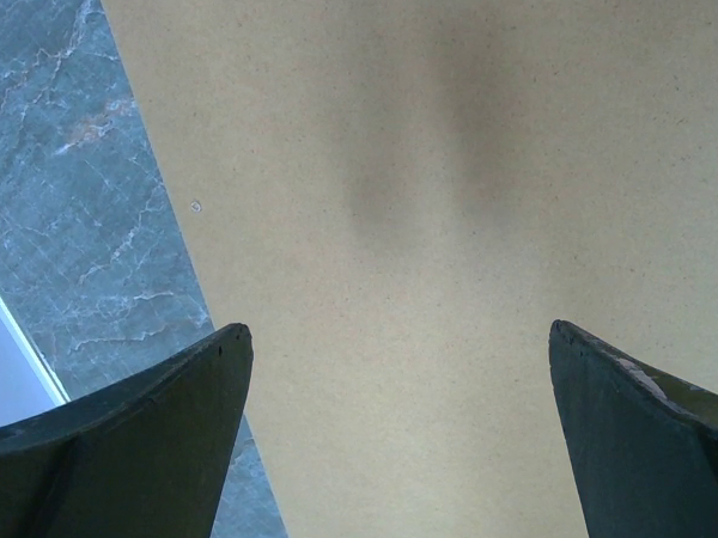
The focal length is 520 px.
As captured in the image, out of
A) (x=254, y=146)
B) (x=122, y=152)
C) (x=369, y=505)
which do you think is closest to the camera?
(x=254, y=146)

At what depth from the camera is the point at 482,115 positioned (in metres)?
0.187

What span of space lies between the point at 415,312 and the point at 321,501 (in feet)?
0.471

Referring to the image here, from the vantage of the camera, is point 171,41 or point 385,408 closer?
point 171,41

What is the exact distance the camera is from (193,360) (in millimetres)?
112

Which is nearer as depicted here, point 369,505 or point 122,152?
point 122,152

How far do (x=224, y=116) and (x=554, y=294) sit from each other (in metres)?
0.156

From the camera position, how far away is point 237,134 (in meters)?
0.222

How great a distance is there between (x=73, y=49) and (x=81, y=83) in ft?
0.045

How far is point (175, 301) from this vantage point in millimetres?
272

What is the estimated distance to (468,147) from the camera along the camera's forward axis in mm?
194

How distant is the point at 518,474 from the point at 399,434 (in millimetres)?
62

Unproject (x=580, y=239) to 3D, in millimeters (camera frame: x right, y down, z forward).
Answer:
(86, -11, 194)

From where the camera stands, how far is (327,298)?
24.2 cm

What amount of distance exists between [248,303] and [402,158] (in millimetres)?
108

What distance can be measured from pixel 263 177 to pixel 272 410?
12.9 centimetres

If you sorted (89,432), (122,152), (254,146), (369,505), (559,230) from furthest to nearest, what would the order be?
1. (369,505)
2. (122,152)
3. (254,146)
4. (559,230)
5. (89,432)

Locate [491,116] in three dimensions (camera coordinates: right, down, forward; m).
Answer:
(0.049, -0.056, 0.187)

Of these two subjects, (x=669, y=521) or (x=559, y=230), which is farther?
(x=559, y=230)

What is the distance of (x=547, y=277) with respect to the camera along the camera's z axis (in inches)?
8.06

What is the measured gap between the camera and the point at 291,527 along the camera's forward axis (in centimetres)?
32.0

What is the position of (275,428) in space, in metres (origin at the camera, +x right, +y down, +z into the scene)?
(-0.045, 0.088, 0.288)

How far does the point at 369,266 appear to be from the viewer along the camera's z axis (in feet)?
0.748
